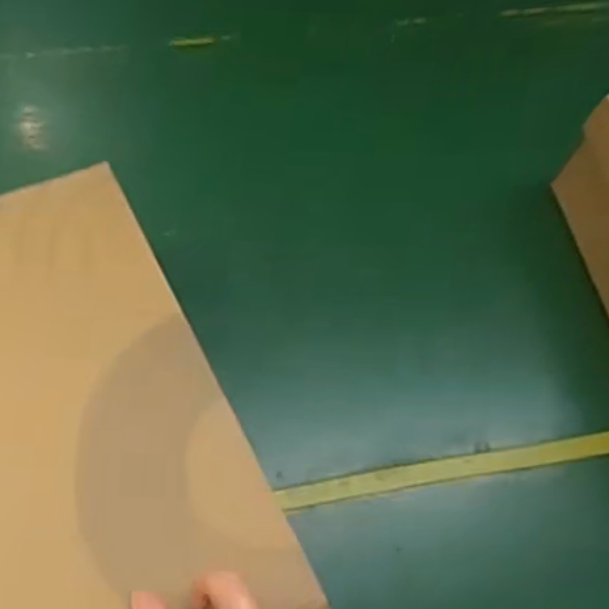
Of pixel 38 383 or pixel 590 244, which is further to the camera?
pixel 590 244

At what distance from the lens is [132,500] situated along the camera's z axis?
459mm

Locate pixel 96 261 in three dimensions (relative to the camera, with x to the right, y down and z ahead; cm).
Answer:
(-13.6, -2.8, 53.2)

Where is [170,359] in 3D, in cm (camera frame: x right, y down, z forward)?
(-8.2, 3.4, 50.6)

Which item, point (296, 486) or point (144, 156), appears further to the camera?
point (144, 156)

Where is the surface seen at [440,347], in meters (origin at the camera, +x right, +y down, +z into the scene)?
(0.107, 0.035, 0.692)

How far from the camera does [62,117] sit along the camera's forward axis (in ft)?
2.447

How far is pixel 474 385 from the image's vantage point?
0.681 m

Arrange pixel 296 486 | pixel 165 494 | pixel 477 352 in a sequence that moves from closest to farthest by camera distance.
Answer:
pixel 165 494 < pixel 296 486 < pixel 477 352

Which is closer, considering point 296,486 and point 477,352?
point 296,486

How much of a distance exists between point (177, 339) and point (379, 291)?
24.8cm

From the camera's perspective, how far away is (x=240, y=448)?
0.488m

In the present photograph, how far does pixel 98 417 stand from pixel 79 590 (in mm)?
99

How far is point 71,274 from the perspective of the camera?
52.3 centimetres

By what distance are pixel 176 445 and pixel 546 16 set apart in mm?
685

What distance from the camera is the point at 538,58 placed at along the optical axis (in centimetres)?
90.4

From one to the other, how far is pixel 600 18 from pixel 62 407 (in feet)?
2.371

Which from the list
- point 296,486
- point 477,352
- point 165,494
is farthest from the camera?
point 477,352

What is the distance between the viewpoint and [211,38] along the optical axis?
81.8cm

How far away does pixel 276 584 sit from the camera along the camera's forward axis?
0.448 m

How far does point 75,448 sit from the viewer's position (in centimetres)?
46.9

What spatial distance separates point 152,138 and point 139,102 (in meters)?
0.041

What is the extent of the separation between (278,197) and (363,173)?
0.271 feet
